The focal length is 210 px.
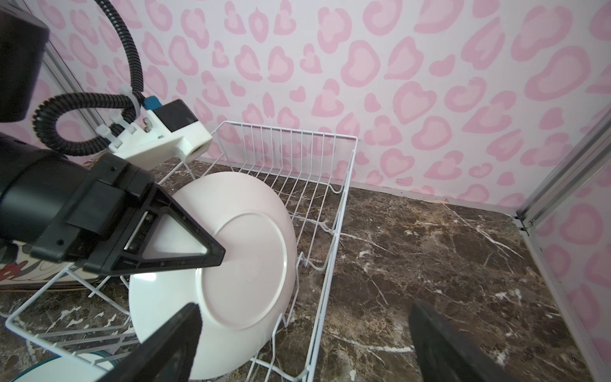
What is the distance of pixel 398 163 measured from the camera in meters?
0.499

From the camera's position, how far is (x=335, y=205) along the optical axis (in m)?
0.488

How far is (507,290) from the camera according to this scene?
0.351 meters

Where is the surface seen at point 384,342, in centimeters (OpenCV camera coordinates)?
(11.6, 20.1, 30.6)

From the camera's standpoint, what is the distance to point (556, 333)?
0.308m

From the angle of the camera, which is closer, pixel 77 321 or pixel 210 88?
pixel 77 321

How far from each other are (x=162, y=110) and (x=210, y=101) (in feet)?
1.266

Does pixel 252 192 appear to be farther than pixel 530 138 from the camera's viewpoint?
No

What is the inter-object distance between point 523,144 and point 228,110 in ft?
2.061

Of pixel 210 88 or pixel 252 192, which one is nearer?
pixel 252 192

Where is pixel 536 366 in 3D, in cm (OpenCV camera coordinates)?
(31.1, 21.7, 28.3)

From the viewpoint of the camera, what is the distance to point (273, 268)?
25.2 cm

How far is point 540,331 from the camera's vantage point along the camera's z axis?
310 millimetres

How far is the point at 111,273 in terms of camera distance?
13.9 centimetres

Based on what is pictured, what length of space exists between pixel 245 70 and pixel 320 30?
178 mm

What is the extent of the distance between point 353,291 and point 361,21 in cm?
42.1

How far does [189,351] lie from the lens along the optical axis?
86mm
